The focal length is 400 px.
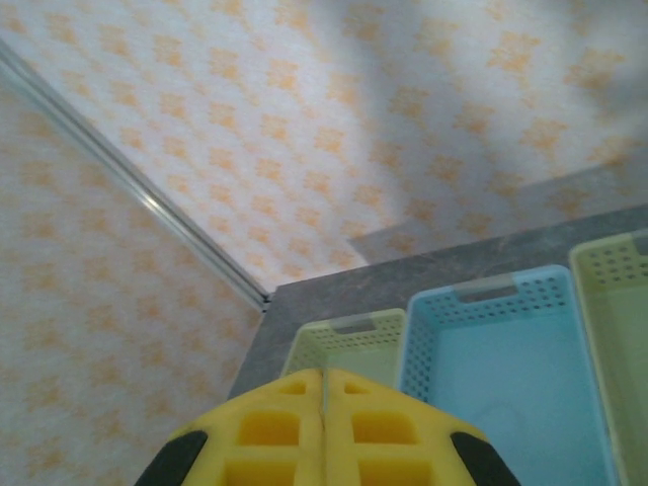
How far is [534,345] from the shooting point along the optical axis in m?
0.51

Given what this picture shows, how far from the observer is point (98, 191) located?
77.4 centimetres

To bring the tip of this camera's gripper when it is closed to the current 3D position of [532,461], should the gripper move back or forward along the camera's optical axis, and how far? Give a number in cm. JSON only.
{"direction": "forward", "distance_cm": 32.8}

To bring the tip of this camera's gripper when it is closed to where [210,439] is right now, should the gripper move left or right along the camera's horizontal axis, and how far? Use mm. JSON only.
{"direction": "left", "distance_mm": 19}

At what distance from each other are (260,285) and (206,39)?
0.60 m

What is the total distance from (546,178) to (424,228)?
0.21 metres

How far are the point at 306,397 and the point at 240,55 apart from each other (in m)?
0.60

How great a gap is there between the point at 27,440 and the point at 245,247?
50.5cm

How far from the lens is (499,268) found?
0.63m

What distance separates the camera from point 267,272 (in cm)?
96.0

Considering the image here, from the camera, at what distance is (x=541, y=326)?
517 millimetres

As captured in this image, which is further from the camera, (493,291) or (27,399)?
(27,399)

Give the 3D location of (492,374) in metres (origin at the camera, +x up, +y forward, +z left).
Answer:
(-0.175, 0.511, -0.214)

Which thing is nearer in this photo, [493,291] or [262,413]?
[262,413]

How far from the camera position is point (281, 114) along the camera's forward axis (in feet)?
2.08

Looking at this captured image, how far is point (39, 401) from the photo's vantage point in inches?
24.62

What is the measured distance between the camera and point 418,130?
586 mm

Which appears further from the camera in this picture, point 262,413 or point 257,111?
point 257,111

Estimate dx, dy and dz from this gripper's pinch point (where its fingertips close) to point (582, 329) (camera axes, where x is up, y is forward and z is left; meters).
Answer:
(-0.057, 0.311, -0.262)

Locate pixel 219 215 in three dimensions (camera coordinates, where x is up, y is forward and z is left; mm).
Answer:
(53, 859, 236)

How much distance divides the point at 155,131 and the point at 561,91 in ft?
2.16

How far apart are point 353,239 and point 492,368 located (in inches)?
14.27

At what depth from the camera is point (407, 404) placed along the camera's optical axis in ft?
0.24

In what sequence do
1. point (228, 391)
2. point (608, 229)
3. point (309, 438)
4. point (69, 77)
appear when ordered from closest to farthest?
point (309, 438) → point (608, 229) → point (69, 77) → point (228, 391)

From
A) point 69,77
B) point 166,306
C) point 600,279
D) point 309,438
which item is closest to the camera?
point 309,438

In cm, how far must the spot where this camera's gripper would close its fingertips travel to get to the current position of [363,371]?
57.7

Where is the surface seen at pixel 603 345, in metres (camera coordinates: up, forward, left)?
(-0.117, 0.433, -0.305)
